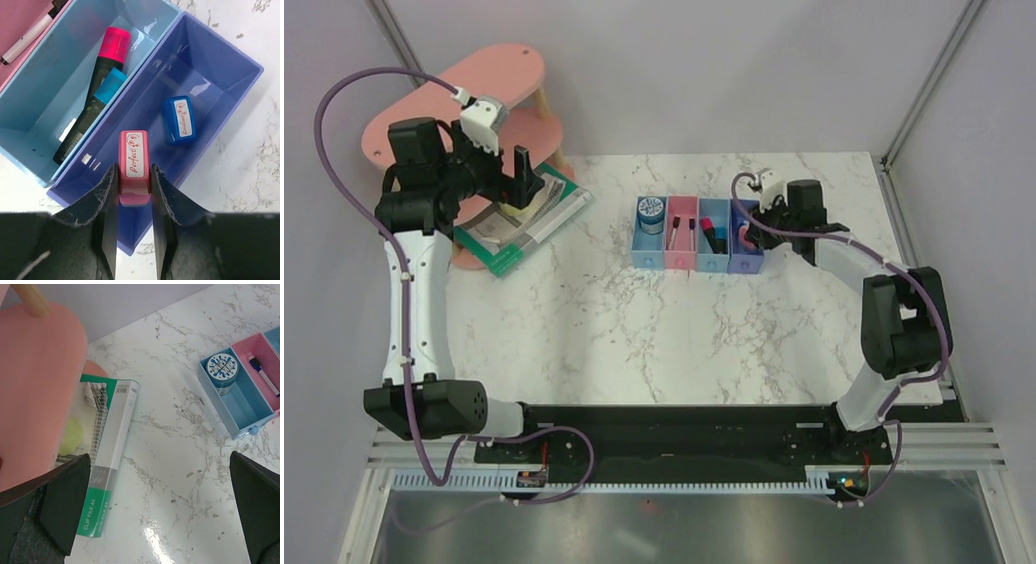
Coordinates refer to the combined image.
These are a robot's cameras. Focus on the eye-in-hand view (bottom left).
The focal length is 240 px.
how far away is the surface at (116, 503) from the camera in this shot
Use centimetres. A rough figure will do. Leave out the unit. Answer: 49
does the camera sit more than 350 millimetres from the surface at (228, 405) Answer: Yep.
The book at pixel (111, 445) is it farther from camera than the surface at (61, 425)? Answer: Yep.
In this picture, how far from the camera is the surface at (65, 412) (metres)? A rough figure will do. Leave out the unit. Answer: 0.34
